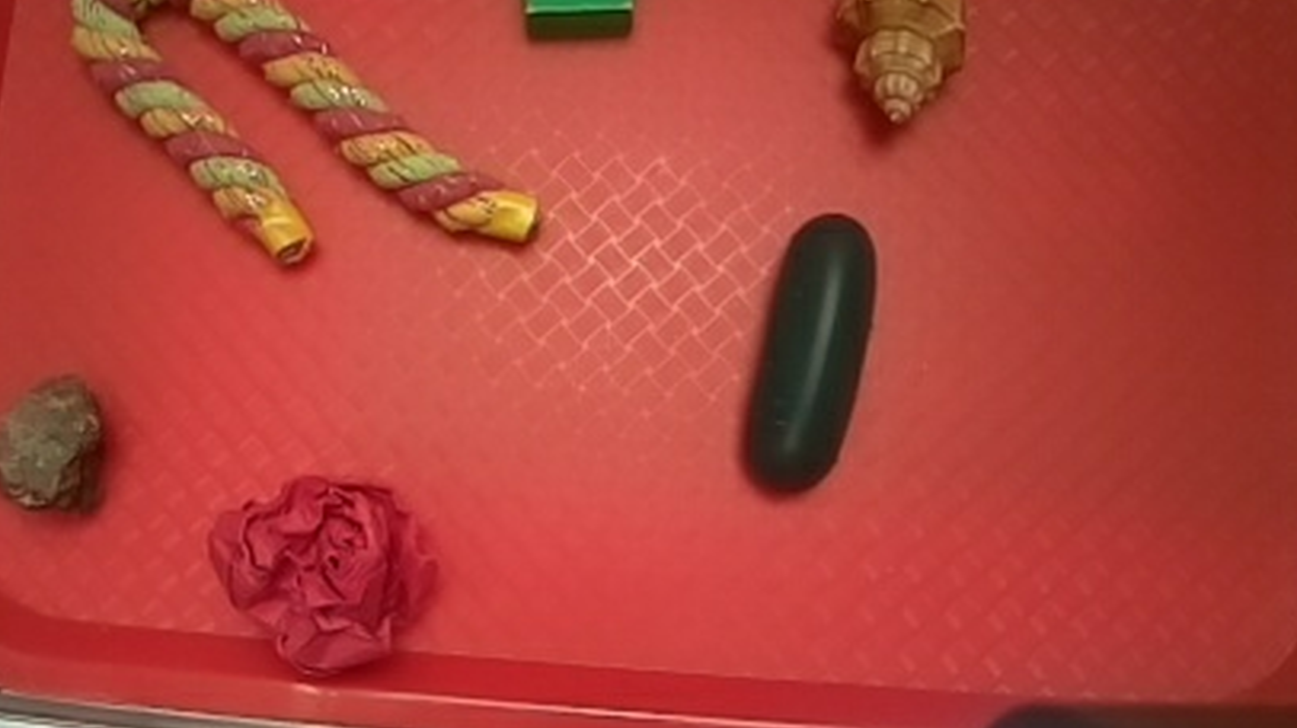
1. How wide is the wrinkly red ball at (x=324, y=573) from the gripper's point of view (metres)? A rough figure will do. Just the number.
0.05
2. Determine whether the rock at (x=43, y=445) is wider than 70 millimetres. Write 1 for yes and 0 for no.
0
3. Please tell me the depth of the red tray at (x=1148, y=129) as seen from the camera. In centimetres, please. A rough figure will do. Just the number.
30
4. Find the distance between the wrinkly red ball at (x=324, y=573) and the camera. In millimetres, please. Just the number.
258
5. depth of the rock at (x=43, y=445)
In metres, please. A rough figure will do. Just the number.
0.27
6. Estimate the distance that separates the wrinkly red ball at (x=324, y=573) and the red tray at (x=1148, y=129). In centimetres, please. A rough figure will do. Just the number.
26
